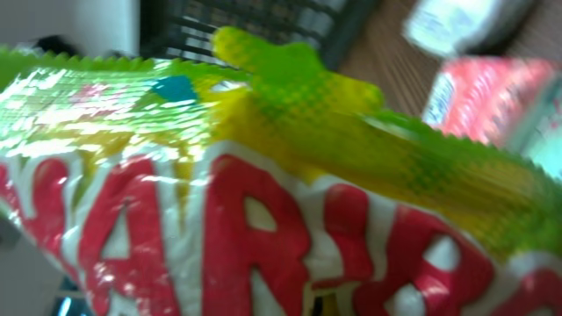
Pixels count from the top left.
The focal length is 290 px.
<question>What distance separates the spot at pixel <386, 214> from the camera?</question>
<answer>around 0.061 m</answer>
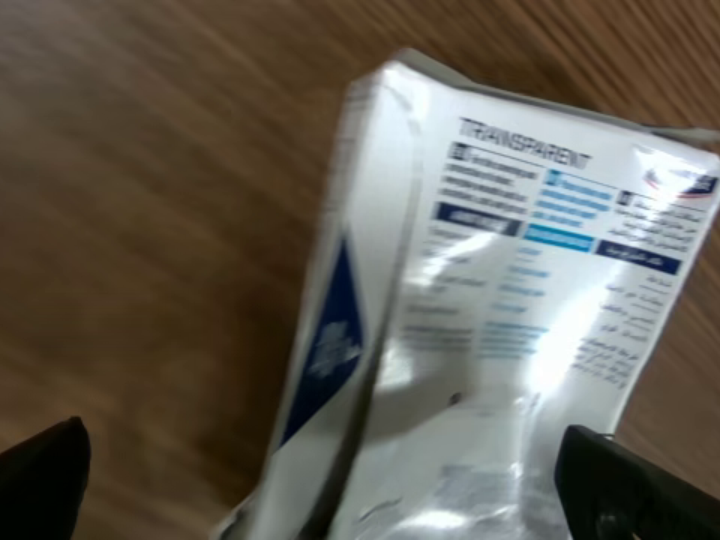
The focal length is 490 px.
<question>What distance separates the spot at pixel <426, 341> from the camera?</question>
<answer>around 0.102 m</answer>
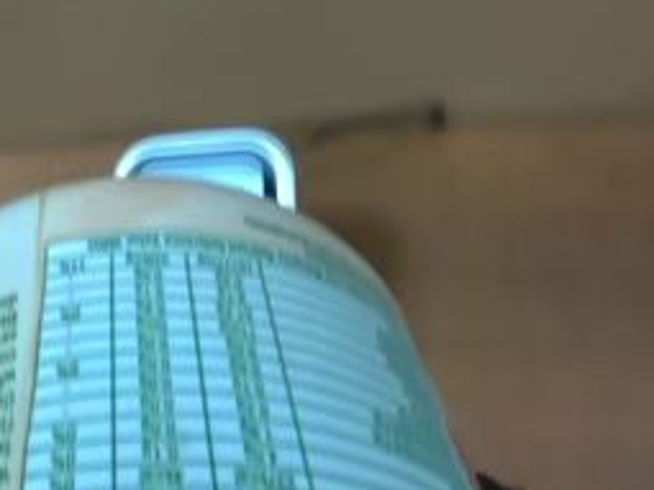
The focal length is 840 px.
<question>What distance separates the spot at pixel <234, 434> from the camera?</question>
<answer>around 0.064 m</answer>
